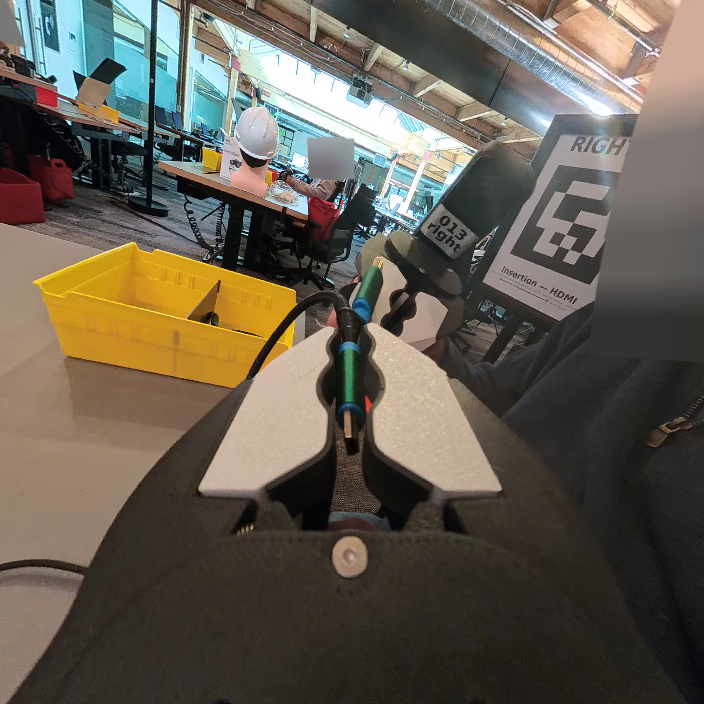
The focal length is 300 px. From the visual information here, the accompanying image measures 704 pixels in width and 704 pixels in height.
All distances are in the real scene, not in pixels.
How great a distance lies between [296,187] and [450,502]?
2830mm

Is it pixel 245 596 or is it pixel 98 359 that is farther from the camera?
pixel 98 359

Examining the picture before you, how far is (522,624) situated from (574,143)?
662 millimetres

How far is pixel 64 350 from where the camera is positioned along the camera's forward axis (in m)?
0.37

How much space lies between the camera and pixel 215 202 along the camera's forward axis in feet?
15.61

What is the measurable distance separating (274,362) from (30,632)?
27.0cm

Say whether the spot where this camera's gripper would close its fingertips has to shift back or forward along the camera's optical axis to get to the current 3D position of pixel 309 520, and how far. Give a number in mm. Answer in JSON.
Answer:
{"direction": "forward", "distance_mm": 144}

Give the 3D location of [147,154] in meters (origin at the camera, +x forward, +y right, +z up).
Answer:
(3.112, -2.158, 2.080)

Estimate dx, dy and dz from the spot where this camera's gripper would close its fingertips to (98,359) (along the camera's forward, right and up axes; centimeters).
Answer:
(24.3, -33.1, -2.1)

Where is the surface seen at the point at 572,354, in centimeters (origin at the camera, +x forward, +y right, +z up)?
(32.4, 24.2, -0.3)

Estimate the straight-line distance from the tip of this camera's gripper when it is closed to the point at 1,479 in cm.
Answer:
34.1

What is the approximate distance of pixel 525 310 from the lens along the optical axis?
0.55 meters

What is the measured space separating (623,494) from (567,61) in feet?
15.71

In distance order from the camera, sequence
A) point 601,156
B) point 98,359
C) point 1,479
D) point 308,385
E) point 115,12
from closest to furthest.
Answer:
1. point 308,385
2. point 1,479
3. point 98,359
4. point 601,156
5. point 115,12

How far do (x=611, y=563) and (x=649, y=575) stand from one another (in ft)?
0.06

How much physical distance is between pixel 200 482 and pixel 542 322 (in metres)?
0.60

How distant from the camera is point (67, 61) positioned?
4.24 m

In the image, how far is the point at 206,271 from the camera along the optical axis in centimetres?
52.9

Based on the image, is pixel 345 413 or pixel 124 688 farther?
pixel 345 413

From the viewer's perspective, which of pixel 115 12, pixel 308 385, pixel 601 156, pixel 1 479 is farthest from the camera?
pixel 115 12

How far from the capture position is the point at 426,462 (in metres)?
0.07

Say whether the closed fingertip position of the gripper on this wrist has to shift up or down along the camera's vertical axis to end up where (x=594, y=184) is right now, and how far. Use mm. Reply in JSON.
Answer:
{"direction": "up", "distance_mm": 248}

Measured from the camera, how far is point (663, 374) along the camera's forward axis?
0.786 ft

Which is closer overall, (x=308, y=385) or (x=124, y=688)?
(x=124, y=688)

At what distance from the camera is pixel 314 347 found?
0.11 meters

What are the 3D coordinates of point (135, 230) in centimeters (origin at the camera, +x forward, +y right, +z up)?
(269.5, -197.2, 110.6)

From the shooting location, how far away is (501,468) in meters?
0.07
